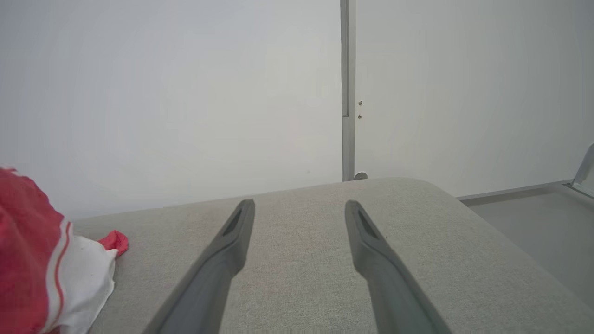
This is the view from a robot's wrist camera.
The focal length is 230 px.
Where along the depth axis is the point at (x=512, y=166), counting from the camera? Maybe 82.5 centimeters.
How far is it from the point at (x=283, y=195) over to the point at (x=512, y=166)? Around 90.2 centimeters.
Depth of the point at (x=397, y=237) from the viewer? The camera is 32.2 centimeters from the point at (x=397, y=237).
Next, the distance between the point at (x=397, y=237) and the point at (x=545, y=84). About 88.2 centimeters.
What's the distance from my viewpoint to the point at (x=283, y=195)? It's 45.5 centimeters away.
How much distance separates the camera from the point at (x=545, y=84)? Approximately 72.7 centimeters.
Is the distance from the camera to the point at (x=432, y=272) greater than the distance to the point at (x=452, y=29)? no
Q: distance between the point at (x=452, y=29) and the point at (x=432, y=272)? About 68.2 centimeters apart.
